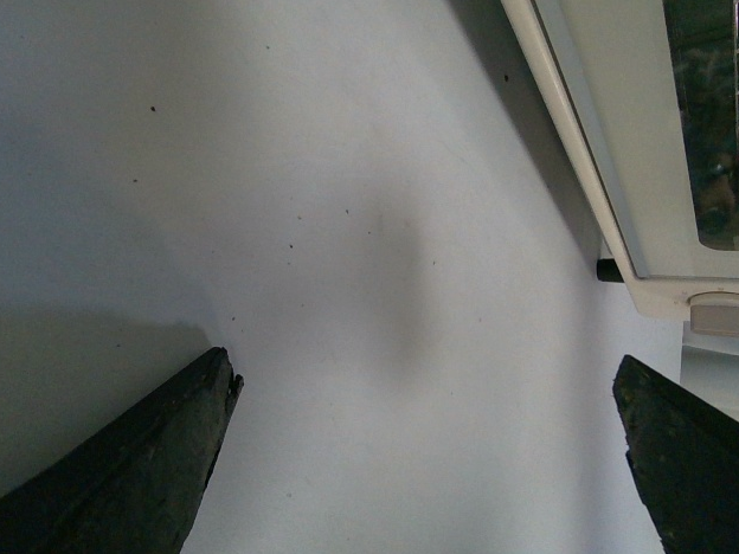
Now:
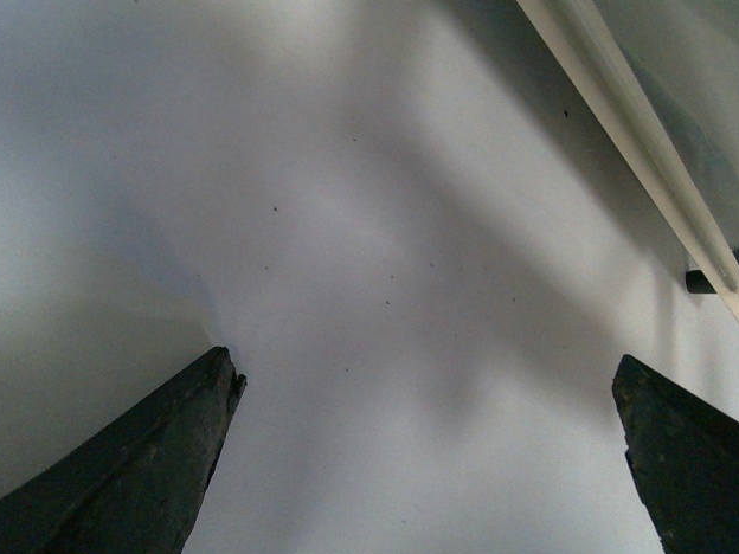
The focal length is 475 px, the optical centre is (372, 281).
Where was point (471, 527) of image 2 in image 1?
[372, 504]
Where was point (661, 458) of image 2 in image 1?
on the gripper
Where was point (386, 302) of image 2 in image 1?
[289, 246]
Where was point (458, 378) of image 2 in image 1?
[369, 341]
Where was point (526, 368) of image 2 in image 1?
[442, 337]
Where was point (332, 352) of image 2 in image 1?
[215, 296]
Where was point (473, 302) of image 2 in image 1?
[390, 259]
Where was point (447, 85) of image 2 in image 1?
[379, 12]
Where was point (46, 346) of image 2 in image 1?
out of view
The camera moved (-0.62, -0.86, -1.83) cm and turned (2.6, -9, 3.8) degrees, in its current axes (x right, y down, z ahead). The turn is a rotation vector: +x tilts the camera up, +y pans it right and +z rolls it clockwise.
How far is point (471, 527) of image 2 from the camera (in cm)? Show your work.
In image 1: (372, 504)
Lens distortion: small
Without the rotation = (372, 504) rotated by (-2.6, 9, -3.8) degrees = (464, 532)
Parallax in x = 464 - 471 = -7 px, too small to triangulate
Depth ≈ 15.3 cm
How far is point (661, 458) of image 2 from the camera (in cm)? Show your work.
In image 1: it moves with the camera, so can't triangulate
Depth ≈ 8.4 cm
